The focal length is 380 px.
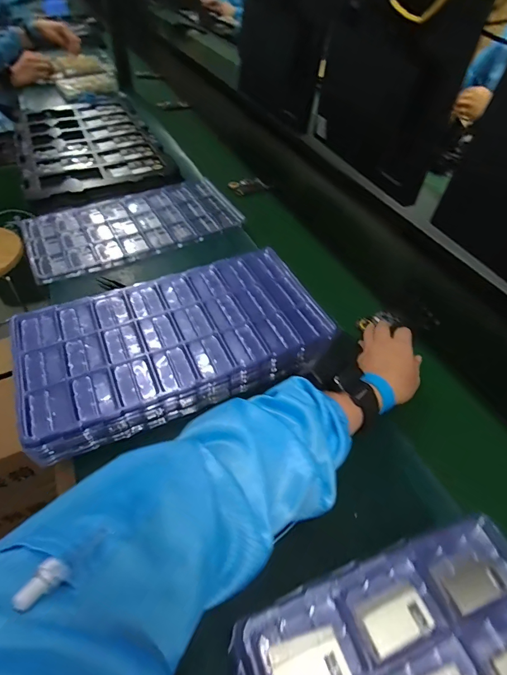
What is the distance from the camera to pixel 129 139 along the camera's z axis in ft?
3.318

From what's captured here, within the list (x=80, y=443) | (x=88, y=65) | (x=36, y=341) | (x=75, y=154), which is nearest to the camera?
(x=80, y=443)

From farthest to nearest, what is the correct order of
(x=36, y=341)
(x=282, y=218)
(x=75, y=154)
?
(x=75, y=154) > (x=282, y=218) > (x=36, y=341)

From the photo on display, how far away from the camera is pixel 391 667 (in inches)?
9.26

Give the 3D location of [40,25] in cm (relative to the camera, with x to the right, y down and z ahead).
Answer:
(-83.2, -122.0, 149.0)

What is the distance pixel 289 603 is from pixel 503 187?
65.2 centimetres

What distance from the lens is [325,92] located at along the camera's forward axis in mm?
883

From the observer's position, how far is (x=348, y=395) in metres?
0.372

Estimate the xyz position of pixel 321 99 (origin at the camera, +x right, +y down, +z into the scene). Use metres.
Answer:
(0.161, -0.562, 0.898)

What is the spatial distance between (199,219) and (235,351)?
38.3cm

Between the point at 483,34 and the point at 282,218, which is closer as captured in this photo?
the point at 483,34

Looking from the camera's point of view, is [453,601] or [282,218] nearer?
[453,601]

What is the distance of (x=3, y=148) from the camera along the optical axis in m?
1.215

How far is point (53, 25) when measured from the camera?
150.9 centimetres

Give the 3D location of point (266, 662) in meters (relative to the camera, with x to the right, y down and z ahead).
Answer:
(0.008, 0.199, 0.233)

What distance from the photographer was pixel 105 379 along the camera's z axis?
0.447 m

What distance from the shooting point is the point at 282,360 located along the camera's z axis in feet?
1.580

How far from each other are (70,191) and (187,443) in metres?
0.748

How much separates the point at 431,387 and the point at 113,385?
510 millimetres

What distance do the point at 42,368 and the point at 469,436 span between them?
620mm

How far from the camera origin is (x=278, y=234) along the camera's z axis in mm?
754

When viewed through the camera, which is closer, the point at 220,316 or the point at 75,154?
the point at 220,316

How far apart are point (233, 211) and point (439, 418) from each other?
0.547 metres
